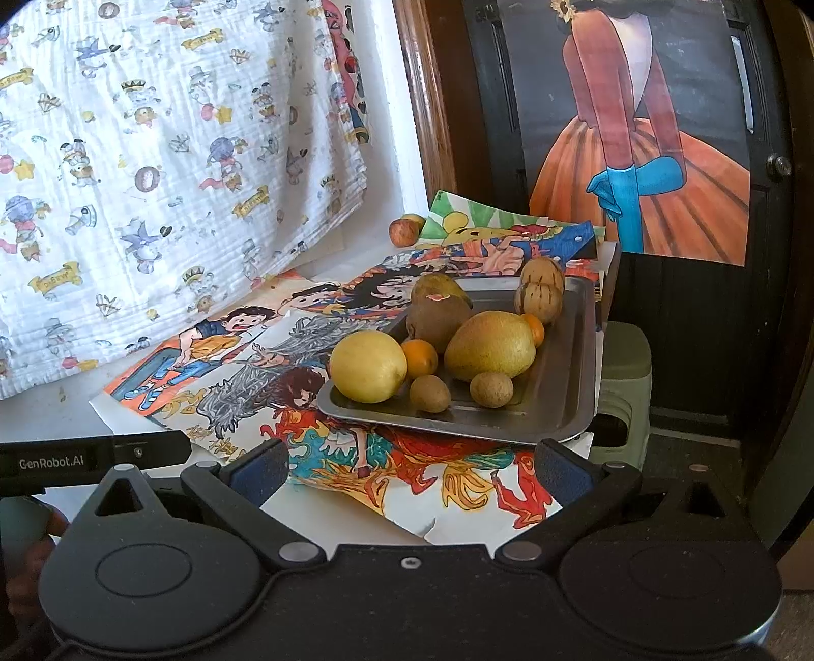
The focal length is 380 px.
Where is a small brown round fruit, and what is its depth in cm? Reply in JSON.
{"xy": [490, 389], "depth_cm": 25.3}
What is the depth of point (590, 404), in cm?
22.1
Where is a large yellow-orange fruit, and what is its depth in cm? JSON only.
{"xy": [369, 363], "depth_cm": 27.1}
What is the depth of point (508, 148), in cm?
86.8
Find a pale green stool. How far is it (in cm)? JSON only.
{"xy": [626, 354], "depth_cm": 75.1}
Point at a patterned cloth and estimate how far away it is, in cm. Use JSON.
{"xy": [179, 148], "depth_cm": 38.3}
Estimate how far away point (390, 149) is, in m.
0.791
